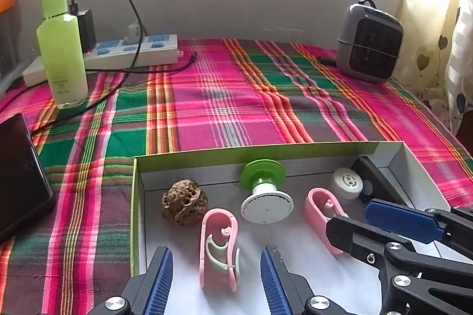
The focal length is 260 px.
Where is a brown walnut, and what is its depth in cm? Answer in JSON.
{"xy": [181, 204], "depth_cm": 15.4}
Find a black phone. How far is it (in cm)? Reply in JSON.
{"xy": [10, 175], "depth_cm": 18.0}
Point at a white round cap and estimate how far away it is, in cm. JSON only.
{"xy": [347, 182], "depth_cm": 18.2}
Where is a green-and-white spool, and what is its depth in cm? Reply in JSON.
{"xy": [265, 196], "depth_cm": 15.3}
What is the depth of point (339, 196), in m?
0.184
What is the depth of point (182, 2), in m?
0.427
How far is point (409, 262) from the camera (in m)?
0.083
